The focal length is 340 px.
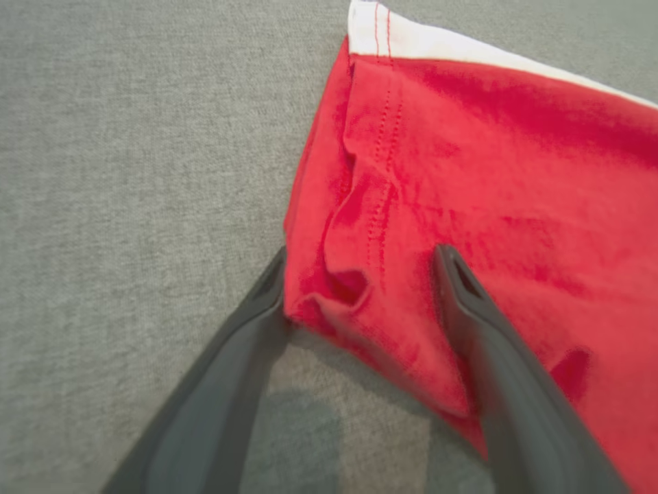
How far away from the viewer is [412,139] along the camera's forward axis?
0.399 ft

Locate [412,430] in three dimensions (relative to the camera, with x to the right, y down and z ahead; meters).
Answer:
(0.021, 0.047, 0.085)

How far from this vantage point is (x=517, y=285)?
103 millimetres

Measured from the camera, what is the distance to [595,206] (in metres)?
0.12

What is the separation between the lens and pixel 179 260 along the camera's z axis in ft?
0.32

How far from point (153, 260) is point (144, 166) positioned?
33mm

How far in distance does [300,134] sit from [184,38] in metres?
0.07

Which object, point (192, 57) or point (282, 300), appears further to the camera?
point (192, 57)

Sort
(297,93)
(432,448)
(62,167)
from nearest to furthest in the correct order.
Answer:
(432,448) < (62,167) < (297,93)

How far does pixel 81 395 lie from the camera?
0.08 meters

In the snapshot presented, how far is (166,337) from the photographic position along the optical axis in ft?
0.29

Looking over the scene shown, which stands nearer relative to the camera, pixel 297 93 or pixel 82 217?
pixel 82 217

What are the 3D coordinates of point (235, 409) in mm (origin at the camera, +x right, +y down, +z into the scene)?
(-18, 31, 66)

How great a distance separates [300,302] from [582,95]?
14.4 centimetres

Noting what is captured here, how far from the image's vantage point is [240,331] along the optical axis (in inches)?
2.95

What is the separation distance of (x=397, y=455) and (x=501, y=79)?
0.471ft

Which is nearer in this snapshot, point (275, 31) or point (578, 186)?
point (578, 186)

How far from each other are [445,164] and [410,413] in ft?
0.28

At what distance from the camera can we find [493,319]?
0.07 meters

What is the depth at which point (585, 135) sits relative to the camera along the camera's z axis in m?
0.13

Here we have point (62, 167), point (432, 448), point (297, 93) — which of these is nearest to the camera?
point (432, 448)

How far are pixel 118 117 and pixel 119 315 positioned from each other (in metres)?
0.07

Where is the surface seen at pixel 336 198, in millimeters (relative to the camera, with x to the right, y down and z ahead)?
(3, -16, 108)
